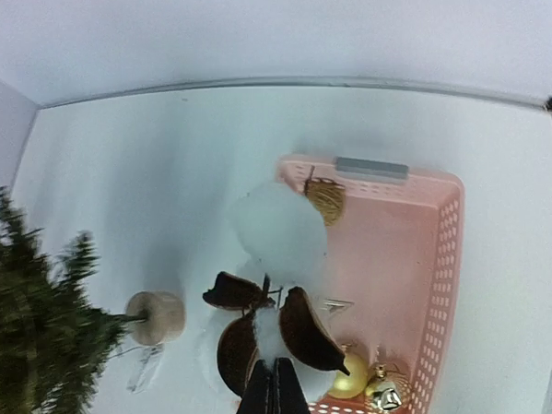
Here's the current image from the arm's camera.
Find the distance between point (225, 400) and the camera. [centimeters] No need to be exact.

It's about 37 centimeters away.

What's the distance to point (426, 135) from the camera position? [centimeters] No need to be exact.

Point (426, 135) sits about 40 centimeters away.

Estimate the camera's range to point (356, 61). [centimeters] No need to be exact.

Close to 42 centimeters.

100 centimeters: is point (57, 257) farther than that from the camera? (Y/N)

N.

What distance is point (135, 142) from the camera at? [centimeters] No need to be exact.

Point (135, 142) sits about 52 centimeters away.

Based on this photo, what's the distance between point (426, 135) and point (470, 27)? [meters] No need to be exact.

It's about 0.16 meters.

